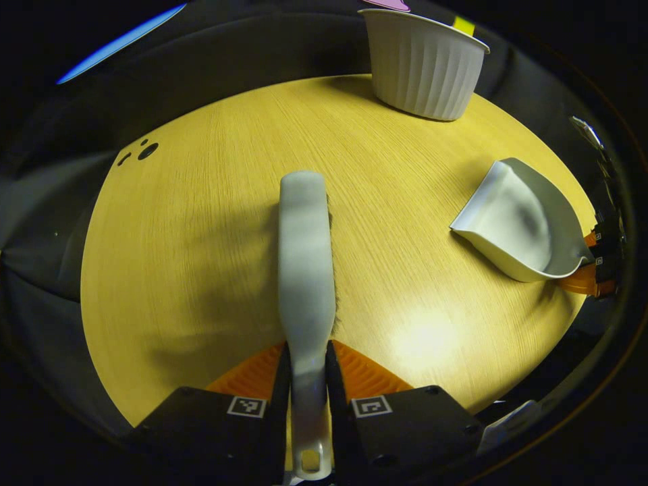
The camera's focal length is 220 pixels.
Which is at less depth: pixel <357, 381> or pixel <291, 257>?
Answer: That would be pixel <357, 381>.
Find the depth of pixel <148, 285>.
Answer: The camera is 6.8in from pixel <148, 285>.
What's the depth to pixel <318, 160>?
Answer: 9.0in.
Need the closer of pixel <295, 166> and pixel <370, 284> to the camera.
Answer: It's pixel <370, 284>.
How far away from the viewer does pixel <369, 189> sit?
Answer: Close to 8.4in.
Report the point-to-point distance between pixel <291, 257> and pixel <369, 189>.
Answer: That's roughly 5.3in.
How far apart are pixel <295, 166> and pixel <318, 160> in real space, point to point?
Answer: It's about 1.1in.
